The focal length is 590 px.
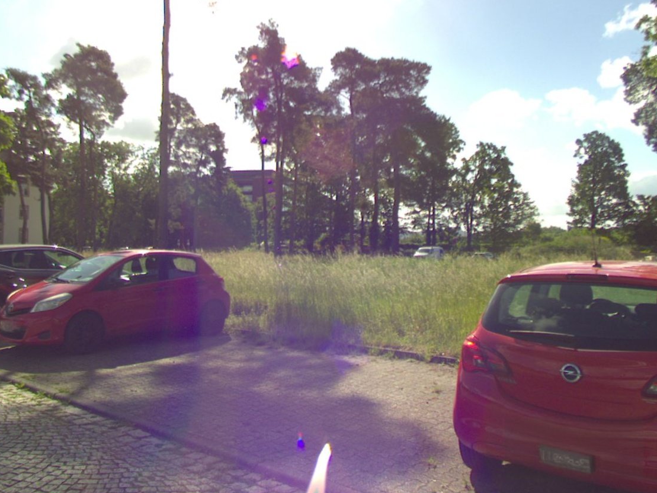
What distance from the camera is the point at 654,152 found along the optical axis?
43.3m

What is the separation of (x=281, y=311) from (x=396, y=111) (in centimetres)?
4383

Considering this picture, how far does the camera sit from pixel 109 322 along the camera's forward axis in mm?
8613

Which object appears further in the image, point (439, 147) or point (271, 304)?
point (439, 147)

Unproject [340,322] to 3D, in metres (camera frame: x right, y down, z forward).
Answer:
(0.19, 1.22, 9.95)

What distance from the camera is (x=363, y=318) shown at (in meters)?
10.0

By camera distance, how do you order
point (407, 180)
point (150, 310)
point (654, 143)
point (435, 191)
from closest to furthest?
point (150, 310)
point (654, 143)
point (435, 191)
point (407, 180)

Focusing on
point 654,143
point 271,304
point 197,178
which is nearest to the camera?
point 271,304

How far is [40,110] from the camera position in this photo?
65.7 metres

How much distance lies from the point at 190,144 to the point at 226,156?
204 inches

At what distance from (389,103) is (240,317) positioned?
43620mm

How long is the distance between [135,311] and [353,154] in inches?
1818

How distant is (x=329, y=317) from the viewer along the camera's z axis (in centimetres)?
1028

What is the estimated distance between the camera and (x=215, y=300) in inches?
406

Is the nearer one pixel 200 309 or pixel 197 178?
pixel 200 309

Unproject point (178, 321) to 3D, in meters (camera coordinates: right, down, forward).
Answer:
(-2.50, 1.20, 9.64)

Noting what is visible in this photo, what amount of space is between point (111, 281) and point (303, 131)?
48.5 m

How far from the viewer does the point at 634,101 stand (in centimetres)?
4451

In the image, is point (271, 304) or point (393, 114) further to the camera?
point (393, 114)

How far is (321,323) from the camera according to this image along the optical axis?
10240 millimetres

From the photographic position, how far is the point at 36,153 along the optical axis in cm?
7516

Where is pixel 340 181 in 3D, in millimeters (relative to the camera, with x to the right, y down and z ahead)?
(1290, -7212, 67558)

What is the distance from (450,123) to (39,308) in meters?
46.7
